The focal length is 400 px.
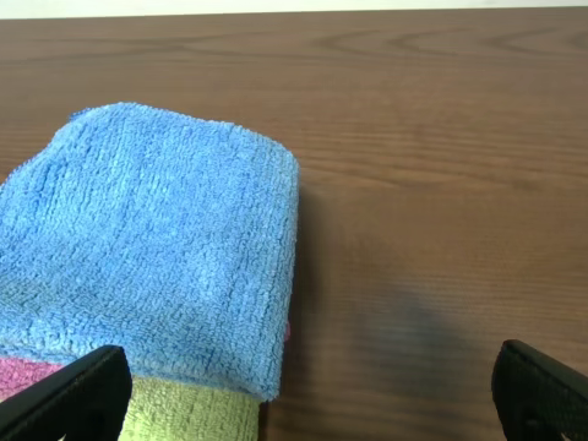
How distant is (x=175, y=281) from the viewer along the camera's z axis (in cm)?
17.1

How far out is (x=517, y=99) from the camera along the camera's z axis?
0.376 meters

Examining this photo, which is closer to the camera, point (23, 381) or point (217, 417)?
point (23, 381)

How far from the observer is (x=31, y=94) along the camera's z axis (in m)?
0.454

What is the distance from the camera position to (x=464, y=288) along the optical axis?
24.3cm

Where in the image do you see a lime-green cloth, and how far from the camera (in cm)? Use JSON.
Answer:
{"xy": [174, 410], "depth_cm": 18.5}

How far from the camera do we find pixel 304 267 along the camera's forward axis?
0.264 metres

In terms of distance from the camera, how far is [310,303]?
0.805ft

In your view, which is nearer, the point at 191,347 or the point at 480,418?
the point at 191,347

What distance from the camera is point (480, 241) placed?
266 mm

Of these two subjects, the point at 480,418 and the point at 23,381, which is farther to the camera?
the point at 480,418

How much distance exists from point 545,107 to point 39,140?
19.06 inches

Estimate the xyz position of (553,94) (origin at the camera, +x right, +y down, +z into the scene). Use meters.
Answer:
(0.251, -0.122, 0.376)

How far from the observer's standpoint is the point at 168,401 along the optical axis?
18.7cm

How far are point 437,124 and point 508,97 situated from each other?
0.087m

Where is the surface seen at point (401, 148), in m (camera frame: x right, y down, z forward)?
(0.092, -0.061, 0.339)

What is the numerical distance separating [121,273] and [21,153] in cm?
28.6

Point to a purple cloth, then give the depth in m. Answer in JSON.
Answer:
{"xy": [0, 376], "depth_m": 0.166}

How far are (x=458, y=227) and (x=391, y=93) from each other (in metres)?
0.182
